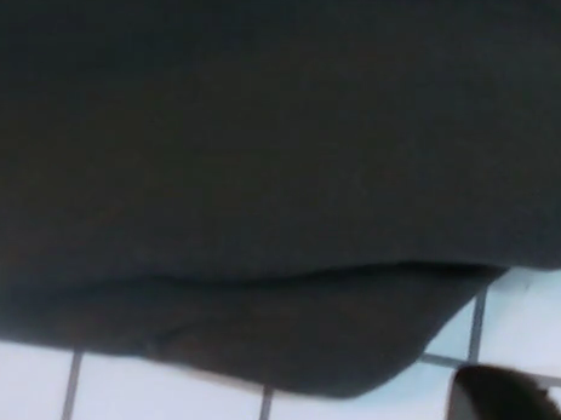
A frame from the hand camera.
**what's the real distance pixel x=505, y=274 to pixel x=299, y=395
Tell me briefly.**
Looks like 60 millimeters.

**How far does pixel x=505, y=274 lie from the point of view of this shot? Tell me briefly.**
Roughly 285 millimeters.

**Pixel x=232, y=310 — depth? Tell me briefly.**
The depth is 275 millimeters.

**So how far is pixel x=113, y=196 from pixel x=232, y=310? Tell me briefly.**
The distance is about 41 millimeters.

**Quick one: depth of pixel x=113, y=196? Tell me briefly.**
The camera is 274 millimeters from pixel x=113, y=196.

**In this picture, how far from the camera is pixel x=251, y=78? Tell me briefly.**
About 279 millimeters.

**How far is pixel x=150, y=110 located from pixel x=18, y=111? Tell me briefly.**
That's roughly 34 millimeters.

